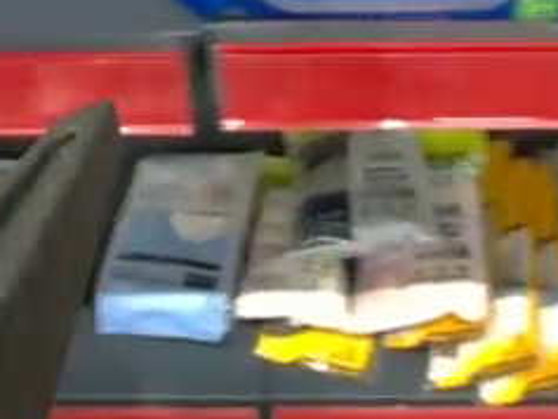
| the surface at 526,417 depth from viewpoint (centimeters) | 65.3 |
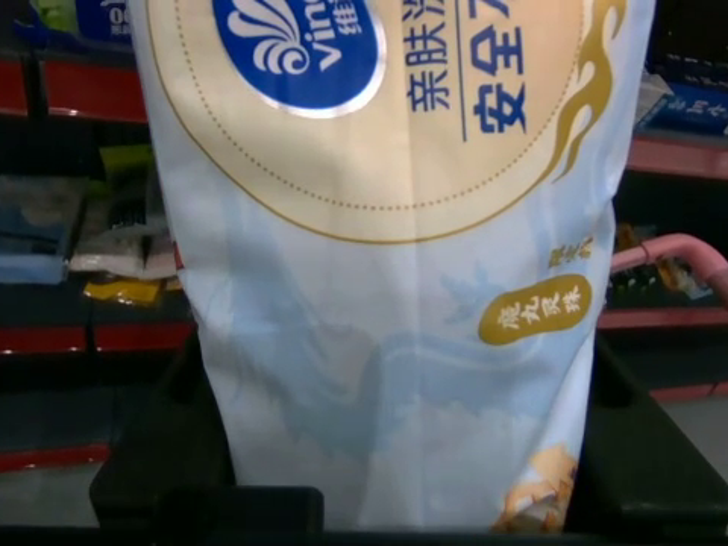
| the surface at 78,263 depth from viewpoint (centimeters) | 69.7 |
